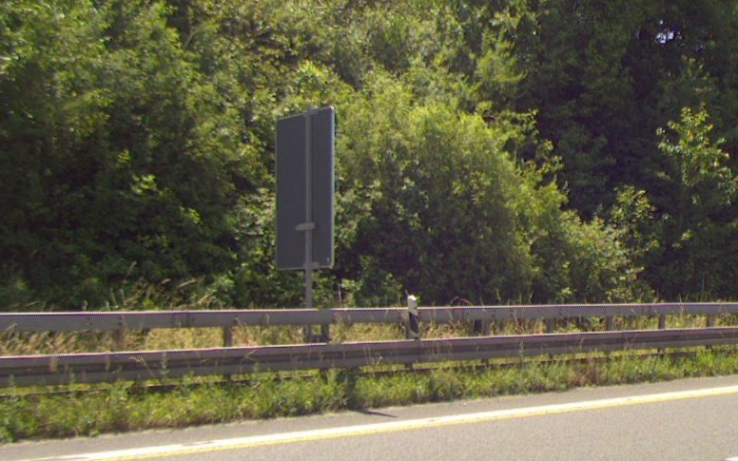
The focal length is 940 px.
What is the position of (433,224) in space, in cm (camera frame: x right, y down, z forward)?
(119, -10, 1717)

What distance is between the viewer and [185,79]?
17032 millimetres

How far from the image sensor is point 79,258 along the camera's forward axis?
1506cm

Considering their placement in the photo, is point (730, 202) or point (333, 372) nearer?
point (333, 372)

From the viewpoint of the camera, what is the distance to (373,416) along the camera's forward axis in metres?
10.8

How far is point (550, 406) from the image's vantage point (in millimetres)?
11434

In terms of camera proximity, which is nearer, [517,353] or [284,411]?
[284,411]

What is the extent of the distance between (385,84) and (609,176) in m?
7.45

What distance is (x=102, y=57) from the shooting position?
1514 cm

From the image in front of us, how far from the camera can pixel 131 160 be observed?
630 inches

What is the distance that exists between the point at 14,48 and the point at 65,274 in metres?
3.20

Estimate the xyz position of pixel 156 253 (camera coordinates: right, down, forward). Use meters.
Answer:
(-3.33, 0.38, 15.78)

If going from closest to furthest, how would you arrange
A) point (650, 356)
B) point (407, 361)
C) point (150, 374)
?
point (150, 374) < point (407, 361) < point (650, 356)

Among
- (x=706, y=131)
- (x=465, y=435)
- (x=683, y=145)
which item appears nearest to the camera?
(x=465, y=435)

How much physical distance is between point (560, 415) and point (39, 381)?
557 cm

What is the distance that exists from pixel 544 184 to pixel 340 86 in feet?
15.5

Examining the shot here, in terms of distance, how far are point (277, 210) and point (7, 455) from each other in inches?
216

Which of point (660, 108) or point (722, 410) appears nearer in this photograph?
point (722, 410)

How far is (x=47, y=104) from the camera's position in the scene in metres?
14.7

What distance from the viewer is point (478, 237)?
16.9m

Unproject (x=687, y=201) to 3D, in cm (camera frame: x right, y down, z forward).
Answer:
(764, -68, 2196)

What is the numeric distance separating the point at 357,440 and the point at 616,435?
2.57m

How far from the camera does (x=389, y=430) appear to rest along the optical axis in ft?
31.9
